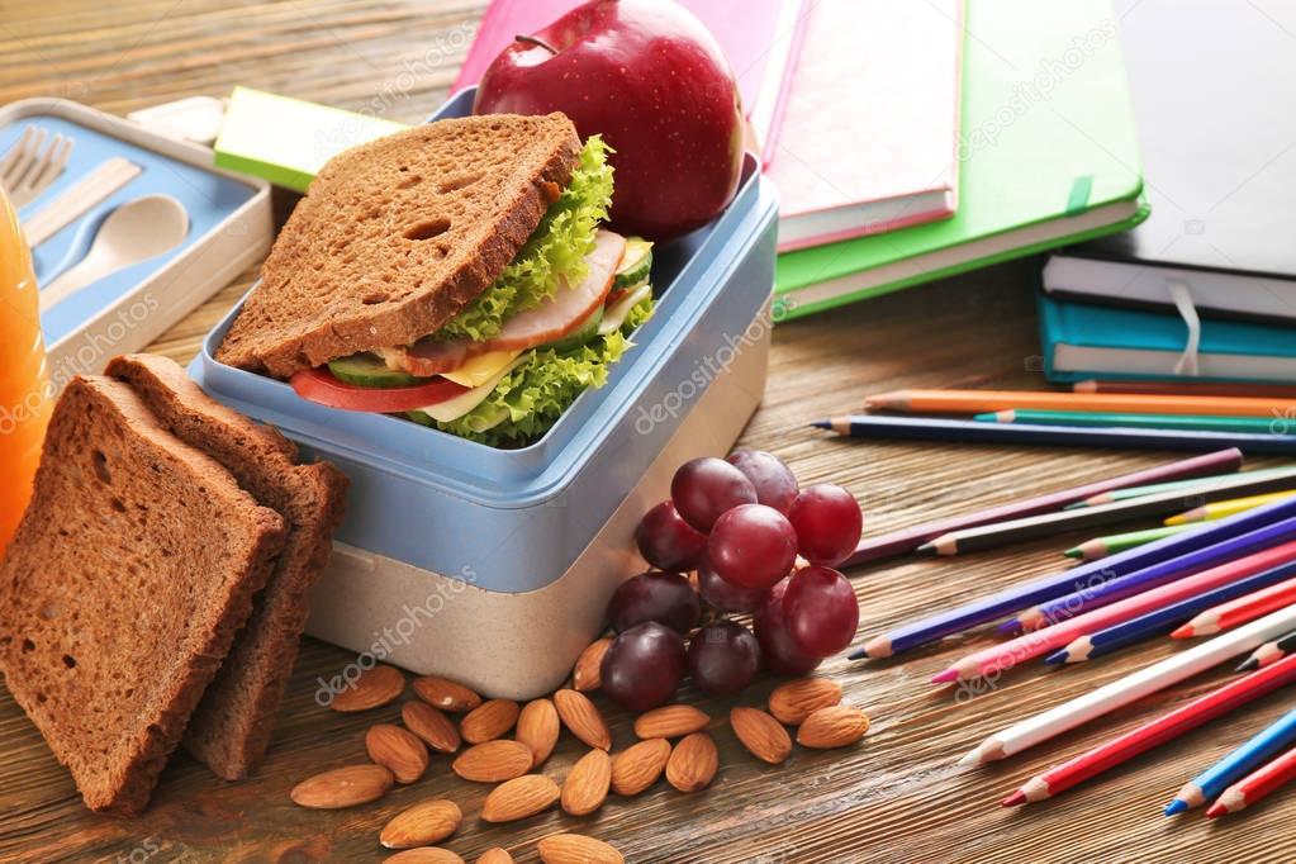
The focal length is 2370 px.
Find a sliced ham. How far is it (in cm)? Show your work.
Position in the image: (525, 322)
Endpoints: (393, 368), (623, 254)
Size in pixels = sqrt((623 - 393)^2 + (368 - 254)^2) = 257 px
Physical size ≈ 6.8 cm
Distance = focal length * physical size / size in pixels = 2370 * 6.8 / 257 = 62.7 cm
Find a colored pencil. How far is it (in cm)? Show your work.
Position in the image: (1045, 504)
Endpoints: (846, 563), (1239, 454)
Size in pixels = sqrt((1239 - 846)^2 + (563 - 454)^2) = 408 px
Physical size ≈ 12.4 cm
Distance = focal length * physical size / size in pixels = 2370 * 12.4 / 408 = 72.0 cm
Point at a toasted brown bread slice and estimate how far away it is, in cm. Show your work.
Position in the image: (290, 579)
Endpoints: (177, 365), (264, 750)
Size in pixels = sqrt((264 - 177)^2 + (750 - 365)^2) = 395 px
Physical size ≈ 10.5 cm
Distance = focal length * physical size / size in pixels = 2370 * 10.5 / 395 = 63.0 cm
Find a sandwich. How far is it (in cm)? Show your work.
Position in the image: (450, 281)
Endpoints: (221, 343), (644, 242)
Size in pixels = sqrt((644 - 221)^2 + (343 - 242)^2) = 435 px
Physical size ≈ 11.6 cm
Distance = focal length * physical size / size in pixels = 2370 * 11.6 / 435 = 63.2 cm
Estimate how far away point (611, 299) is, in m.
0.662
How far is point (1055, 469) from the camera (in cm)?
74.5
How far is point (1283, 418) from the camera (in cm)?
75.7
